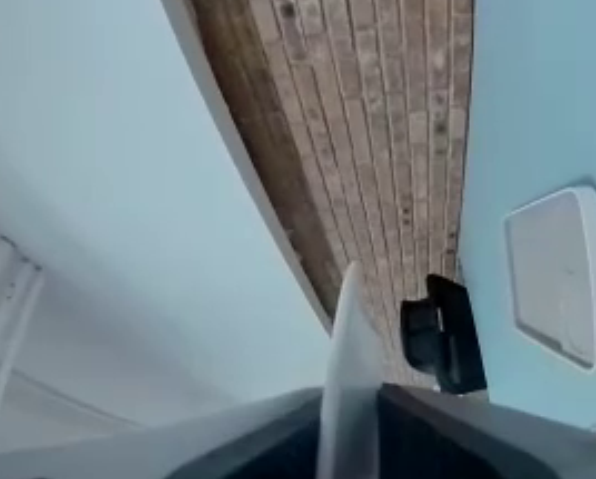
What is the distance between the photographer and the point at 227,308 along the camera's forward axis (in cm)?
171.3

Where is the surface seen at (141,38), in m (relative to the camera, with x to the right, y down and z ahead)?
(-0.387, -0.463, 0.716)

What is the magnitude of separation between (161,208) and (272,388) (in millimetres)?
2304

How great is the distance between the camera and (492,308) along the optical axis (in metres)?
0.838

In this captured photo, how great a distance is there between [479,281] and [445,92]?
0.605 meters

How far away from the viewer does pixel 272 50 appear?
826 millimetres

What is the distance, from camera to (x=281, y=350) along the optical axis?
2.127 metres

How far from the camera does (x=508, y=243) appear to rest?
23.41 inches

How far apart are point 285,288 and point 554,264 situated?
3.912 ft

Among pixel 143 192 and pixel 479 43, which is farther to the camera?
pixel 143 192

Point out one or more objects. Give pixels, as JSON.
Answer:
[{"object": "plate", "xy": [348, 417]}]

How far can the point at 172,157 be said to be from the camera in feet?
3.240

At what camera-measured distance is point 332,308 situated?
1888 millimetres

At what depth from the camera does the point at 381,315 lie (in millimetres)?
1902

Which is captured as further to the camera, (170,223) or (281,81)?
(170,223)

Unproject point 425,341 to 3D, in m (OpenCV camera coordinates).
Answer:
(0.485, 0.404, 1.210)

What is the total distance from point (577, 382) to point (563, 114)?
38.8 cm

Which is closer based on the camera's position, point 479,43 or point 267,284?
point 479,43
